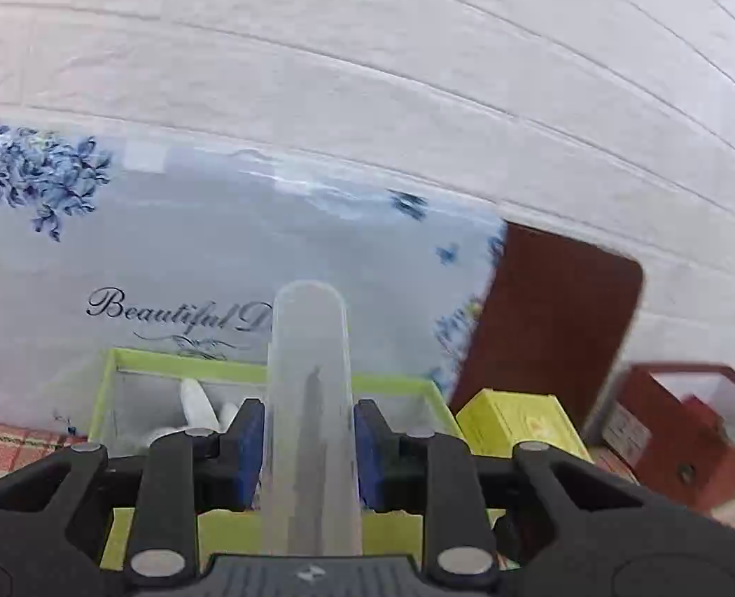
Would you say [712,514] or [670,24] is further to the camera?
[712,514]

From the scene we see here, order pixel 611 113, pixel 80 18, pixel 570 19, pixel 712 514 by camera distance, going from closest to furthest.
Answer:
pixel 80 18 → pixel 570 19 → pixel 611 113 → pixel 712 514

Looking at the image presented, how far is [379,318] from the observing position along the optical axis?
0.423 meters

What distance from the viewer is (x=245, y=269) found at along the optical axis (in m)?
0.371

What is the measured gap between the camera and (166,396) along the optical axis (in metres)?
0.389

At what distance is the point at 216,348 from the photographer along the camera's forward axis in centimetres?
39.2

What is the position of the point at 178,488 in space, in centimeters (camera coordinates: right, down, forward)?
(-3.1, 3.2, 7.8)

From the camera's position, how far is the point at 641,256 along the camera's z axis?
51.8cm

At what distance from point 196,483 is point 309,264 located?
301 millimetres

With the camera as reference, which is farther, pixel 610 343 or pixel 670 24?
pixel 610 343

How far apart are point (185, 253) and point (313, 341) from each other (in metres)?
0.229

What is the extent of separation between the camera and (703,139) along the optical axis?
1.584 ft

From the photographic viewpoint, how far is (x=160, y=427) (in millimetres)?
397

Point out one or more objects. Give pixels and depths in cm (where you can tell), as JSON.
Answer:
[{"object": "open red box", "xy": [701, 433], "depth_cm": 46.0}, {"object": "floral panel", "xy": [192, 259], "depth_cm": 35.6}, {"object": "yellow box", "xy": [519, 420]}, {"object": "clear plastic tube", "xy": [309, 371]}, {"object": "green-rimmed tray", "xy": [106, 392], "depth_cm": 32.4}]

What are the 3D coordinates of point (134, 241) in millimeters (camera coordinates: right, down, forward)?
(-163, -40, 337)

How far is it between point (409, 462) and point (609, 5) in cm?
46.7

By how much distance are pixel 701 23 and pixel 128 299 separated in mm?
627

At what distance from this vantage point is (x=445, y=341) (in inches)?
17.86
